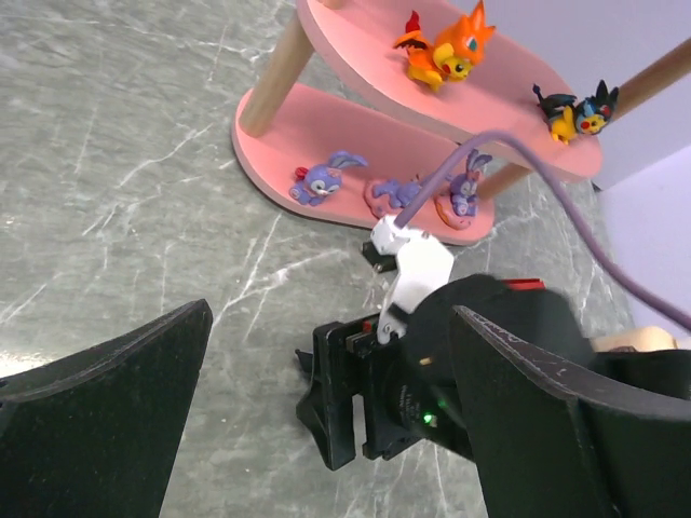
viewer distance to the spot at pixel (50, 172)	355 millimeters
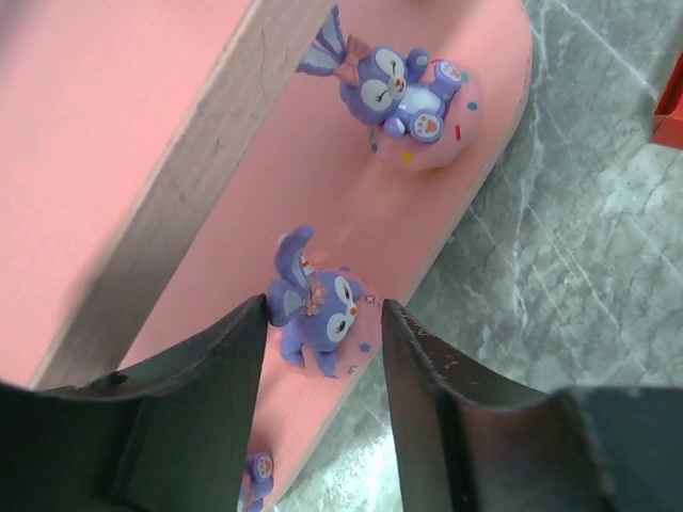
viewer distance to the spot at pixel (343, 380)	221 millimeters
